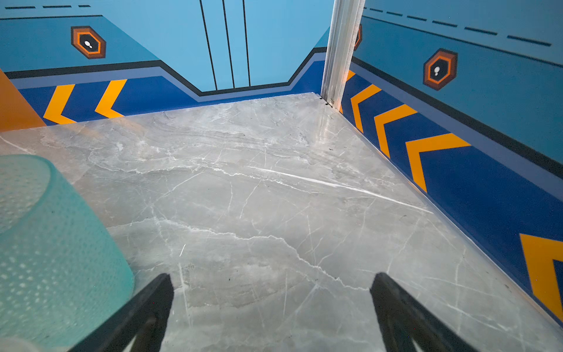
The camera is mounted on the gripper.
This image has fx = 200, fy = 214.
State how much farther from the camera pixel (221, 21) is than pixel (233, 224). (in cm) Tell me briefly.
Answer: 14.1 cm behind.
Quick one: depth of pixel (283, 41) (cm)? Tell me briefly.
Answer: About 40.7 cm.
As seen in the photo, which lies farther from the camera: pixel (44, 205) or pixel (386, 215)? Answer in a sentence.
Answer: My answer is pixel (386, 215).
depth of pixel (356, 101)
(in cm) Tell me briefly.
Answer: 43.1 cm from the camera.
What's the distance from my viewpoint to pixel (508, 197) (cm)? Tell me briefly.
Answer: Roughly 21.9 cm from the viewpoint.
how far between pixel (386, 215) and pixel (508, 197)
(in cm) Tell me briefly.
Answer: Just about 13.3 cm.
Any idea how far pixel (221, 21) is from pixel (283, 41) (cm)? Answer in a sentence.
Answer: It comes to 12.5 cm.
